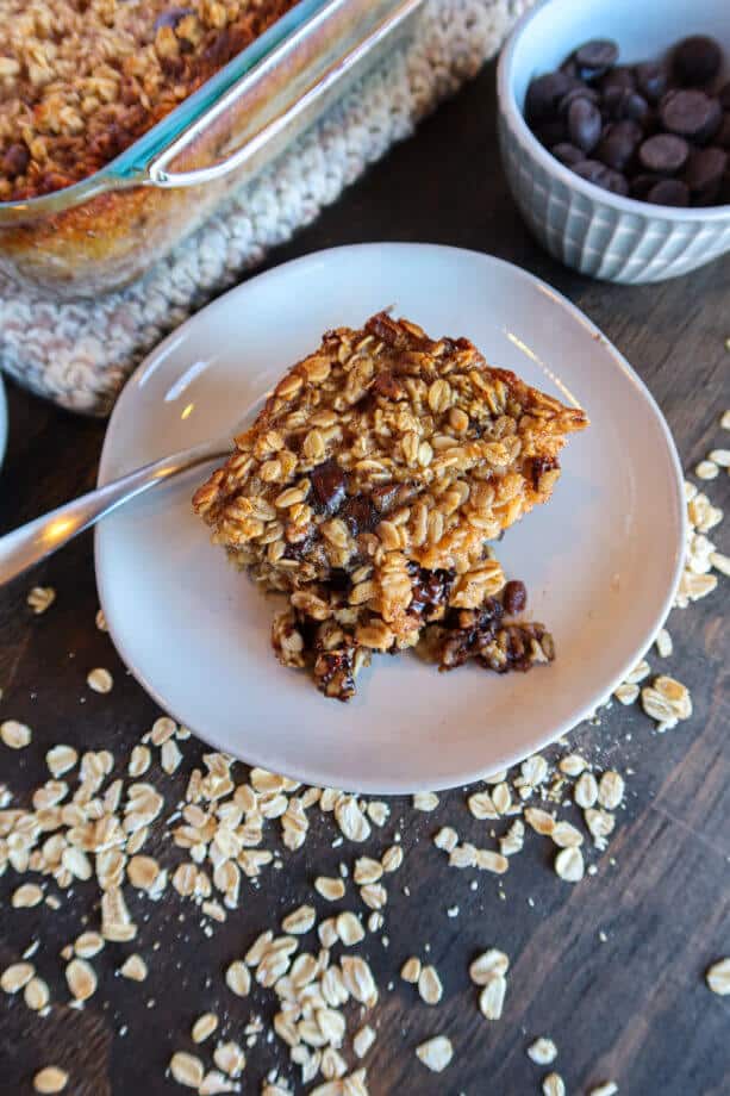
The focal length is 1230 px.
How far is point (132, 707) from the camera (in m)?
0.341
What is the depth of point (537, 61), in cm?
35.7
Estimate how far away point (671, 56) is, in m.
0.373
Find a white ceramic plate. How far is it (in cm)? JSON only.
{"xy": [554, 549], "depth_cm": 33.8}
